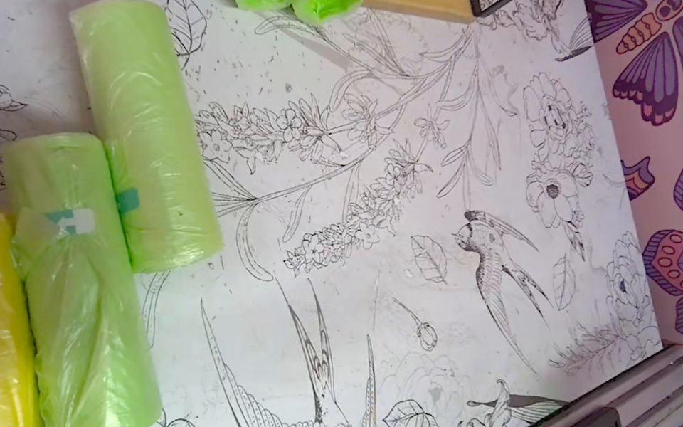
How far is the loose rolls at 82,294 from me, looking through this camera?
201 mm
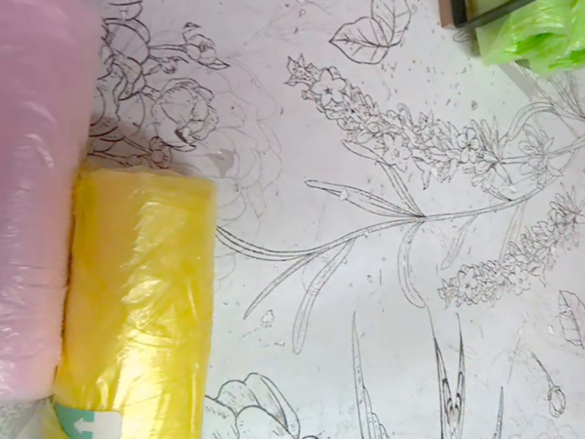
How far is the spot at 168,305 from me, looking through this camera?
209 mm
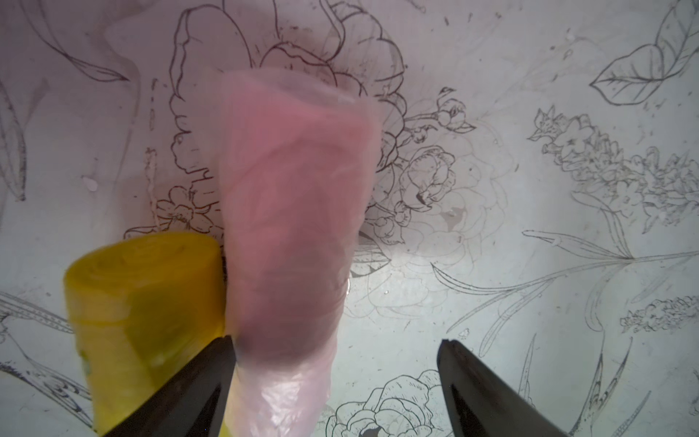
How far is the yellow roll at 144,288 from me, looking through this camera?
81 mm
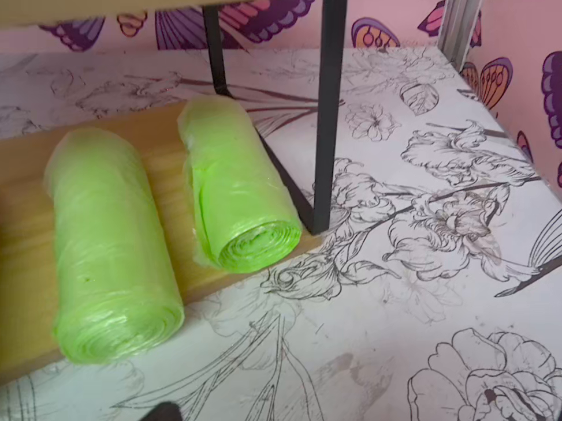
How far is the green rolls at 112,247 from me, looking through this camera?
230 mm
